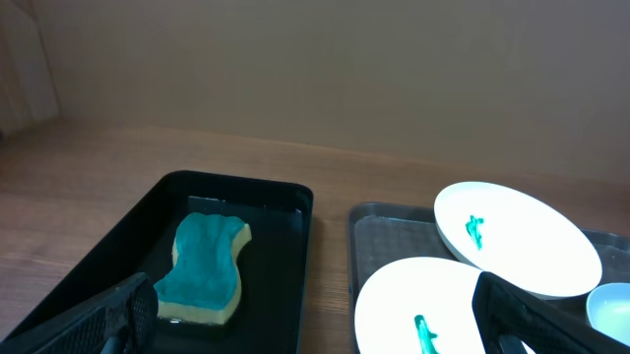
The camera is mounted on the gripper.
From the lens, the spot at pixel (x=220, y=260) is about 0.287 m away.
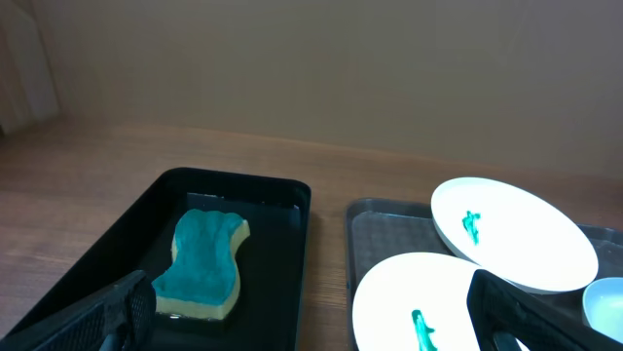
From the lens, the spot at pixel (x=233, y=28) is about 0.525 m away.
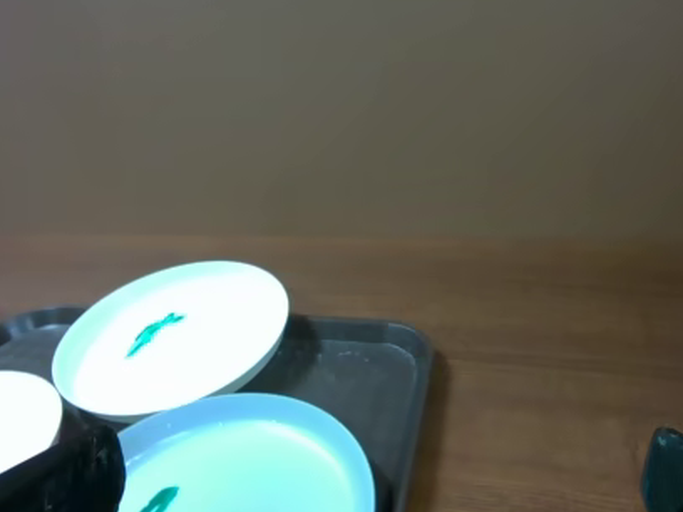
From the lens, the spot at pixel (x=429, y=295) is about 0.508 m away.
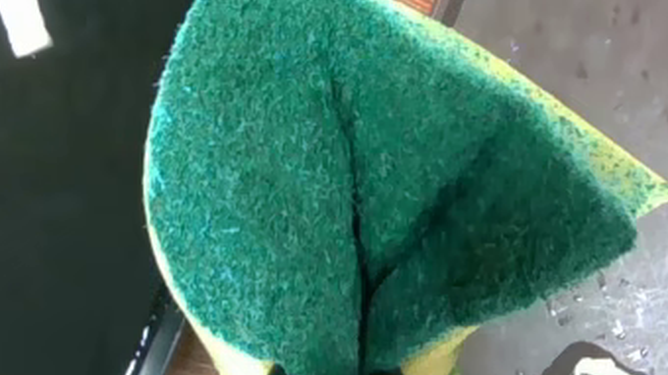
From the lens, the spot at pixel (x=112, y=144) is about 0.221 m away.
